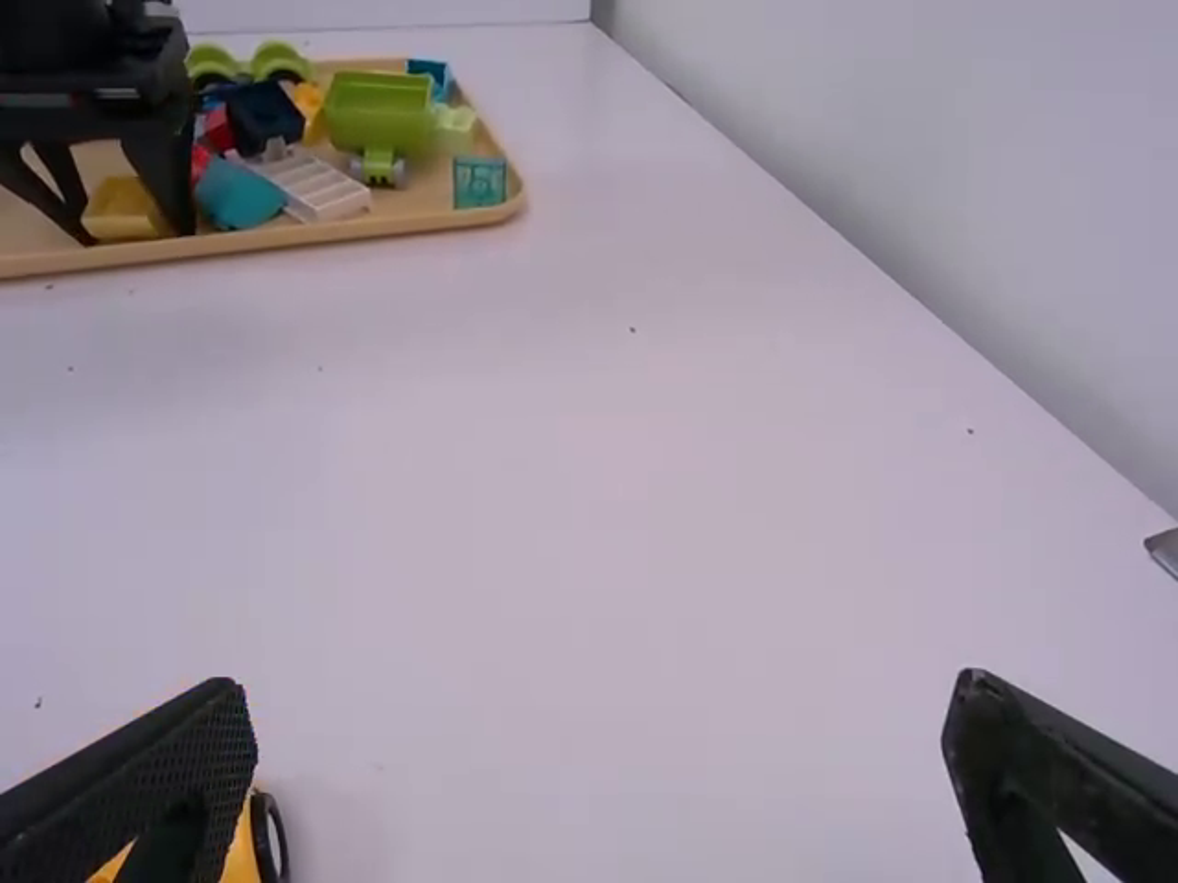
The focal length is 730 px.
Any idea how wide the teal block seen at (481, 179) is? Close to 3.3 cm.
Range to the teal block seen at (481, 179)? The camera is 44.8 cm from the teal block seen at (481, 179).
